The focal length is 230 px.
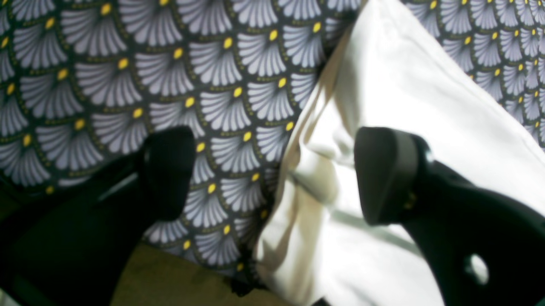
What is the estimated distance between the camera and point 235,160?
0.479 ft

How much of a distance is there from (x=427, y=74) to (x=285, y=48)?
0.349ft

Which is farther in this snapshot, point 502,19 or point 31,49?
point 502,19

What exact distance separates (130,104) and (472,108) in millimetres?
241

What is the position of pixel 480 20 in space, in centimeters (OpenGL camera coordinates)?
(15.1, 10.0, -16.8)

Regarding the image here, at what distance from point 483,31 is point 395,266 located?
0.196m

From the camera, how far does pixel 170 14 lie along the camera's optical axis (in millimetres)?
125

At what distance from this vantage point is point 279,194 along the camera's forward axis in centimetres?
14.2

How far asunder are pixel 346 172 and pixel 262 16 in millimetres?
108

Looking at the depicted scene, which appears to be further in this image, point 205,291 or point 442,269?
point 205,291

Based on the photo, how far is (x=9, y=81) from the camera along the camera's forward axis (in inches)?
4.48

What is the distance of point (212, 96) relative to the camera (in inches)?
5.39

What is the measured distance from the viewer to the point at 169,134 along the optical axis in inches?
3.14

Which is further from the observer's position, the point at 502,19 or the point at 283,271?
the point at 502,19

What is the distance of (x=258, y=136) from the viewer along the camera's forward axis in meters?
0.147

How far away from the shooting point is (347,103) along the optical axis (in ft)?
0.473

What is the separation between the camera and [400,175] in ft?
0.225

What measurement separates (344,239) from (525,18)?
0.225 metres

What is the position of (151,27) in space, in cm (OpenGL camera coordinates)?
(-6.8, 6.9, -12.4)

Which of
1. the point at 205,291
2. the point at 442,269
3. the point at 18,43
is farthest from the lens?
the point at 205,291

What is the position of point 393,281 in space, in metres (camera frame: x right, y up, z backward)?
(0.098, -0.107, -0.193)

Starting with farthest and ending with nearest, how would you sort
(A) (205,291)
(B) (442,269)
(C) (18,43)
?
(A) (205,291), (C) (18,43), (B) (442,269)
